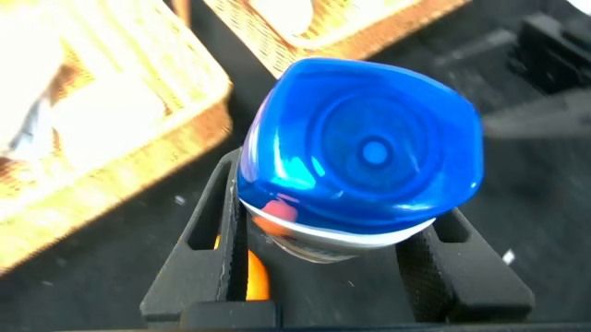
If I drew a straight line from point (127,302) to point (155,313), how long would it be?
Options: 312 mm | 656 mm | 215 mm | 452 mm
215 mm

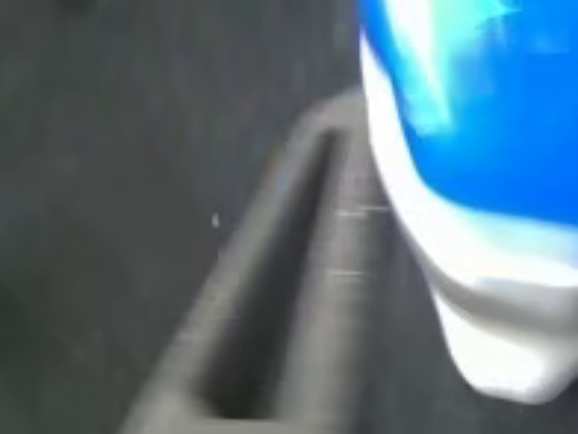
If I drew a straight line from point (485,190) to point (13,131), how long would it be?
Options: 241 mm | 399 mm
241 mm

